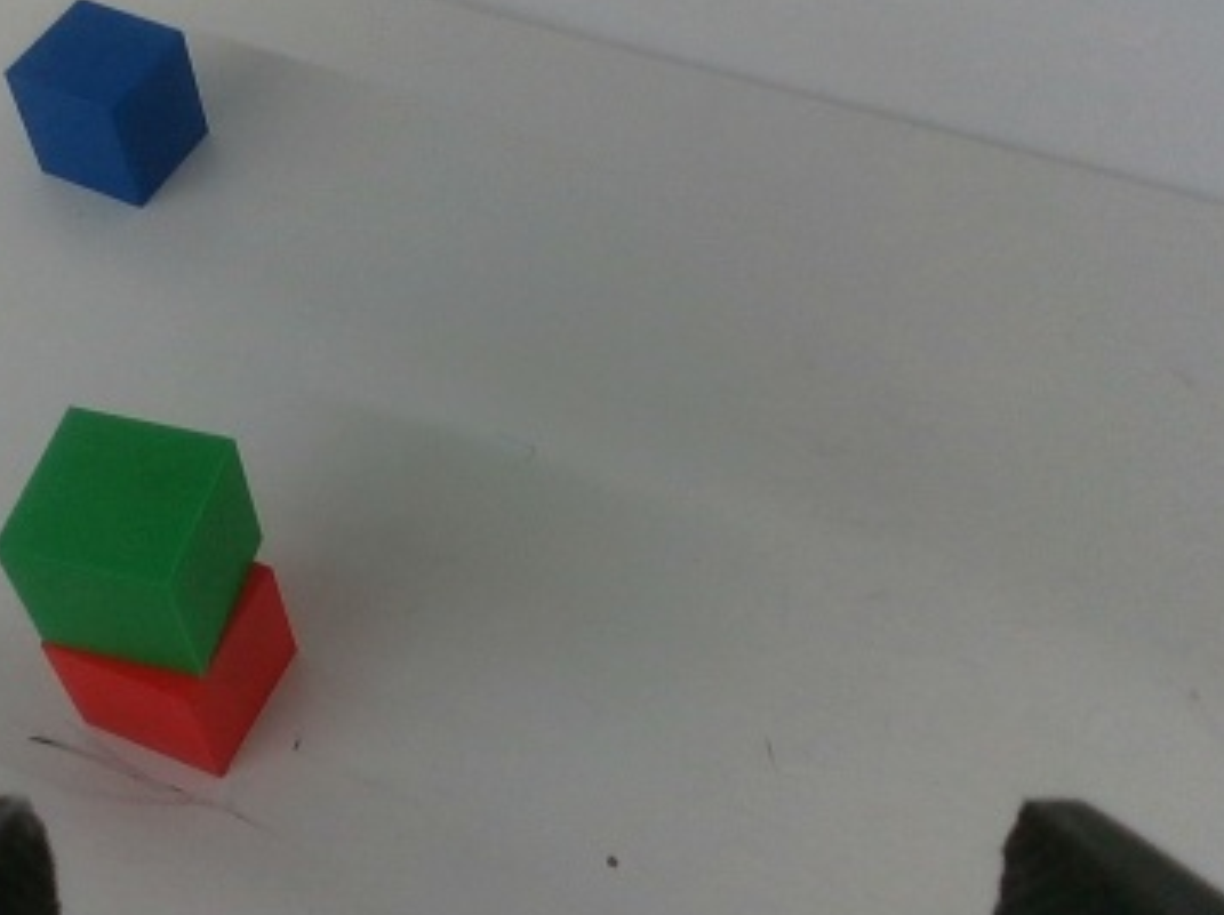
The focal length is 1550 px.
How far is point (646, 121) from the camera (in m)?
0.642
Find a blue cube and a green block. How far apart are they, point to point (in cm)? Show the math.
Blue cube: at (108, 94), depth ≈ 59.5 cm
Green block: at (128, 539), depth ≈ 40.6 cm
Difference across the image ≈ 17.2 cm
Depth difference = 59.5 − 40.6 = 18.9 cm
Straight-line distance = √(difference across the image² + depth difference²) = √(17.2² + 18.9²) = 25.6 cm
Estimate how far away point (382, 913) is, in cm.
44.8
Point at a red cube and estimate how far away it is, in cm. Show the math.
Location: (166, 711)
Edges: (91, 724), (296, 646)
Size in pixels = √((296 − 91)² + (724 − 646)²) = 219 px
Actual size ≈ 6.8 cm
Distance from the camera = focal length × actual size ÷ size in pixels = 1550 × 6.8 ÷ 219 = 48.1 cm
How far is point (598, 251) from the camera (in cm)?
59.9
